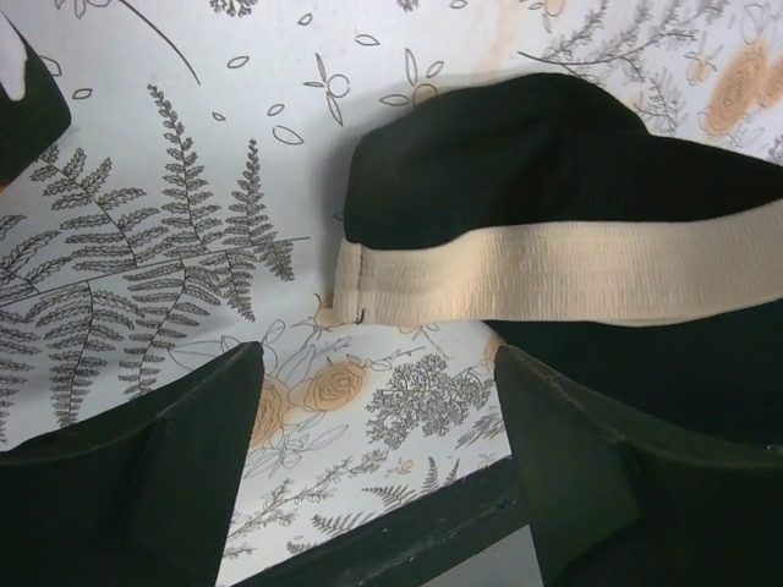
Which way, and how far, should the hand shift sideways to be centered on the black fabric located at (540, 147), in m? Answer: right by 0.057
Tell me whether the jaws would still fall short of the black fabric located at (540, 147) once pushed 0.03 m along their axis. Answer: yes
